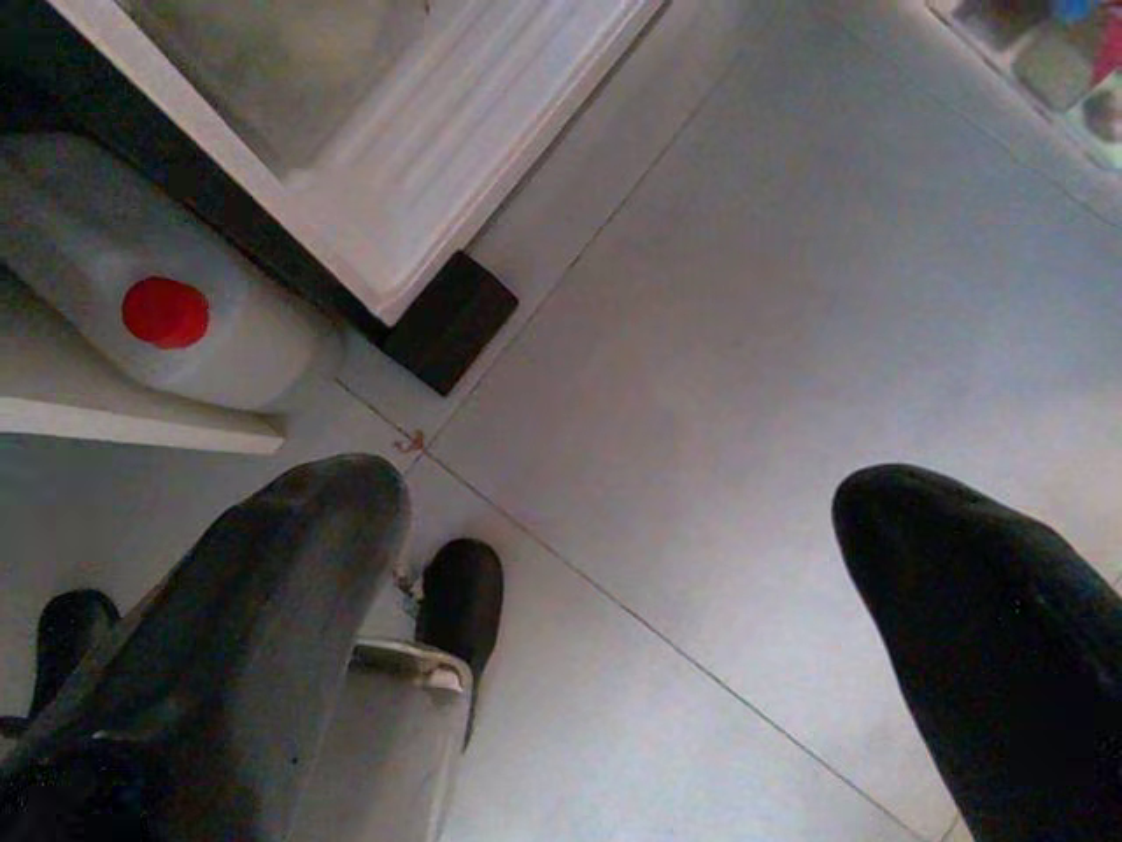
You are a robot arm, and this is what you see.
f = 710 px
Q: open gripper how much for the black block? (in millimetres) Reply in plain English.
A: About 71 mm, judging by the image.
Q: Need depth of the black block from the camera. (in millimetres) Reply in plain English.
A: I'd say 636 mm.
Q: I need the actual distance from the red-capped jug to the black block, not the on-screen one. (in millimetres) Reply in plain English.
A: The distance is about 258 mm.
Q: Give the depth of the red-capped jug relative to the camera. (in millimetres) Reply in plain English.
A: The red-capped jug sits about 416 mm away.
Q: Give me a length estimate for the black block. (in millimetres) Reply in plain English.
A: I'd put the black block at 111 mm.
